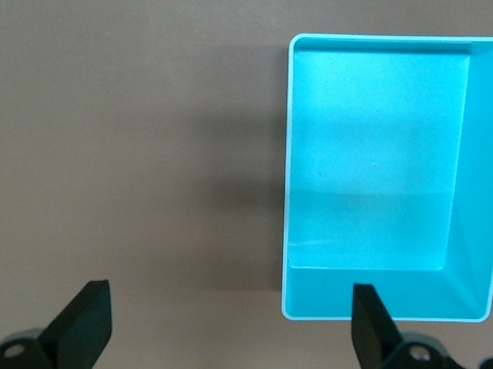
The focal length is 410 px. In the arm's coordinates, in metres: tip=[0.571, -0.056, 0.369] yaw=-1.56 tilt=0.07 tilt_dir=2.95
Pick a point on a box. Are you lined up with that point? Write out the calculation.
Box: pixel (398, 176)
Going straight down, the gripper lands at: (254, 138)
Offset right in the image ≈ 0.185 m
Offset up in the image ≈ -0.053 m
Image right, in the arm's axes = (cos(yaw), sin(yaw)) = (cos(-1.56), sin(-1.56)) = (0.011, -1.000)
Image up, in the arm's axes = (-sin(yaw), cos(yaw)) = (1.000, 0.011)
Move = offset right × image right + offset up × image up = 0.185 × (0.011, -1.000) + (-0.053) × (1.000, 0.011) = (-0.051, -0.186) m
Goal = tip + move = (0.571, -0.056) + (-0.051, -0.186) = (0.520, -0.242) m
Length of the move = √((-0.051)² + (-0.186)²) = 0.193 m
Lined up (within 0.02 m)? 0.193 ≥ 0.02, so no
